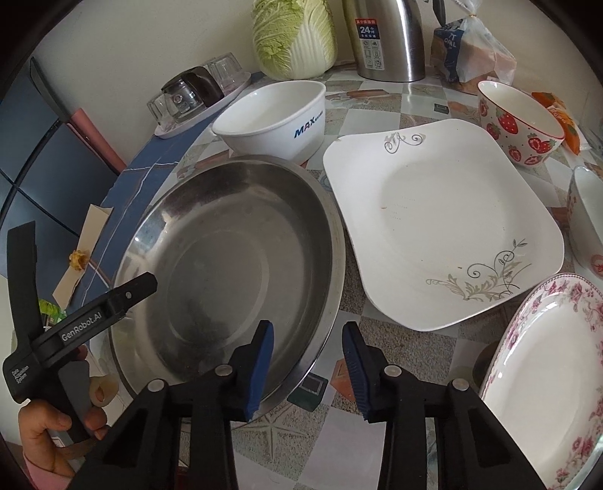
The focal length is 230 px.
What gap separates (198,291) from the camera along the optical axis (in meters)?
0.18

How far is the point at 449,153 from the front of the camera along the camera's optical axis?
0.16 meters

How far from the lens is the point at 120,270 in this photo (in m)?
0.19

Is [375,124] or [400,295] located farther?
[375,124]

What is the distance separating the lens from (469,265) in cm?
12.7

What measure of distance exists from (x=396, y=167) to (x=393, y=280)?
110 millimetres

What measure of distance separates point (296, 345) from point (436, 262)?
10.6 centimetres

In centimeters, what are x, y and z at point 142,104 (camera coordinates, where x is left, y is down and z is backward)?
(66.1, -65.3, -58.1)

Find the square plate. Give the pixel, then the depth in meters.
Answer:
(441,226), 0.145 meters

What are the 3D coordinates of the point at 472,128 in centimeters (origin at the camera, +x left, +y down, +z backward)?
(-15.6, -12.9, -14.6)

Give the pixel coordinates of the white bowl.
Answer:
(275, 117)

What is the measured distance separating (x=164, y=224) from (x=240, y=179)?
0.334 ft

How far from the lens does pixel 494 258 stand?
12.3 cm

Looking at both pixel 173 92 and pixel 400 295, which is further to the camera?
pixel 173 92

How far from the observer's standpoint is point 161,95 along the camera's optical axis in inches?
13.94

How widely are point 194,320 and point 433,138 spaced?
266 mm

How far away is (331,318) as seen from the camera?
0.11 metres

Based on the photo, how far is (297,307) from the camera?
0.510ft

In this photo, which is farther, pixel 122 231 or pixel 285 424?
pixel 122 231

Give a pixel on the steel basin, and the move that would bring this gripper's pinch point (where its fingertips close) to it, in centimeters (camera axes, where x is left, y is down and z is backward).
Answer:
(230, 264), offset (6.4, -3.8, -5.7)
